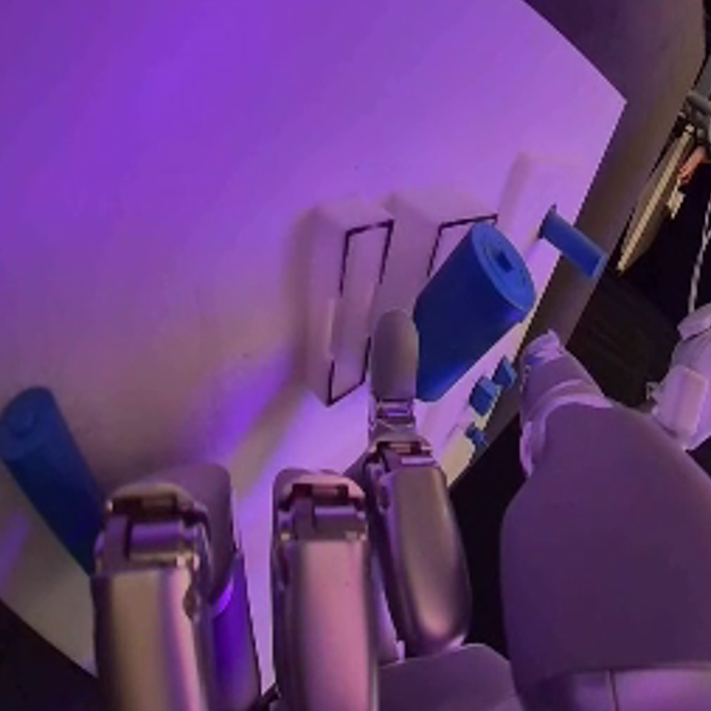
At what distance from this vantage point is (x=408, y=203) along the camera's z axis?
118 mm

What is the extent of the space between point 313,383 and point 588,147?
0.23 m

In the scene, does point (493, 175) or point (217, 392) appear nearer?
point (217, 392)

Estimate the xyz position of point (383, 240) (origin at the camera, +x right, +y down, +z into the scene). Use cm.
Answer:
(0.8, -2.8, 11.3)

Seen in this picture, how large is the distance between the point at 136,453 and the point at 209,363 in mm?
28

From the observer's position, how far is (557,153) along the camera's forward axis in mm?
192

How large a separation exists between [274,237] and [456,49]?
0.07 metres

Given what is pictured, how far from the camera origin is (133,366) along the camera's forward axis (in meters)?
0.09

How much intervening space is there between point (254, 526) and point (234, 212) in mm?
109

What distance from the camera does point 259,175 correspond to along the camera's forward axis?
8.9 centimetres

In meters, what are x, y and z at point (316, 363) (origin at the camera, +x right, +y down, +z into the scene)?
(-0.014, 0.002, 0.132)

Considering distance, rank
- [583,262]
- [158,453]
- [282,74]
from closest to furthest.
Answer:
[282,74], [158,453], [583,262]

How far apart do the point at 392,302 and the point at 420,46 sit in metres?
0.07

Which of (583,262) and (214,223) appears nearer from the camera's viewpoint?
(214,223)

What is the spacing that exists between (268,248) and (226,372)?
0.102 ft

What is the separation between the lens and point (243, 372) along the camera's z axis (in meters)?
0.12

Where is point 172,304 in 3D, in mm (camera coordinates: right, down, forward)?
(-44, -10, 88)

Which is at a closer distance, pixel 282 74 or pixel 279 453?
pixel 282 74

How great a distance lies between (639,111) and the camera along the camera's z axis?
0.905 ft

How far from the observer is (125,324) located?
0.266ft

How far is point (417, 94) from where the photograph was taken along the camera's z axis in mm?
108

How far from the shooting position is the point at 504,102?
0.447ft

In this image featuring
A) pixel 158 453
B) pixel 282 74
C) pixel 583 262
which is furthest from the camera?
pixel 583 262
